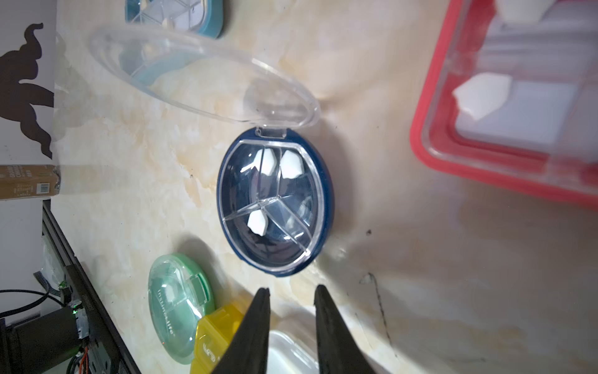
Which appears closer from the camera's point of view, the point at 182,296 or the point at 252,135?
the point at 252,135

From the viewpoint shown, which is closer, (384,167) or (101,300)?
(384,167)

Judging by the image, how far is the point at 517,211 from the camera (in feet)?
0.24

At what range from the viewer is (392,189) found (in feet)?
0.31

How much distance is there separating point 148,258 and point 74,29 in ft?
1.20

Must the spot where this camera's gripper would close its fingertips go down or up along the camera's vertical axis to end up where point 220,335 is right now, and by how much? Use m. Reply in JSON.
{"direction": "down", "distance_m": 0.033}

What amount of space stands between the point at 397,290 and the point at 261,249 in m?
0.07

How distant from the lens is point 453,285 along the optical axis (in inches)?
3.31

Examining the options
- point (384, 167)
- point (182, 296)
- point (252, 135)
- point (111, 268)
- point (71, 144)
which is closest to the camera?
point (384, 167)

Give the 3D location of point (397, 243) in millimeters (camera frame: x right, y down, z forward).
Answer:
(47, 26, 94)

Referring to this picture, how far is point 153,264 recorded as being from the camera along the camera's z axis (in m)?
0.17

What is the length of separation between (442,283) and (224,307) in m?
0.13

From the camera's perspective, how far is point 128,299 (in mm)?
244

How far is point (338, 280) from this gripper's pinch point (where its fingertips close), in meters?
0.03

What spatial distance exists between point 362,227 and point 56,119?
1.894ft

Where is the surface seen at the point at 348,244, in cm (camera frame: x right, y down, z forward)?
(2.8, 2.9, 10.6)

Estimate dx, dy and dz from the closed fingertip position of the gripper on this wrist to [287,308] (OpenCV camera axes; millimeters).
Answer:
(-4, 21, 33)

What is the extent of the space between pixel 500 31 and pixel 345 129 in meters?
0.06

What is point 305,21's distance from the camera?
114 mm

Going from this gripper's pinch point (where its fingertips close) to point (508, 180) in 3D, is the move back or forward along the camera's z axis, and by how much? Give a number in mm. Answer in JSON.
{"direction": "back", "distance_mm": 29}

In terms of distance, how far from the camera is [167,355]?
201 millimetres

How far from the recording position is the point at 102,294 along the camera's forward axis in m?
0.29

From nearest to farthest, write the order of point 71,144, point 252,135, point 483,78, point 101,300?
point 483,78, point 252,135, point 101,300, point 71,144

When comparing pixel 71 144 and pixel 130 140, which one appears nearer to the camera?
pixel 130 140

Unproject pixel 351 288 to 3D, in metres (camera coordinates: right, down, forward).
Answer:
(0.030, 0.050, 0.106)

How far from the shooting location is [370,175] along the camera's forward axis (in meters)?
0.10

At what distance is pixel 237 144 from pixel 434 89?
0.09 m
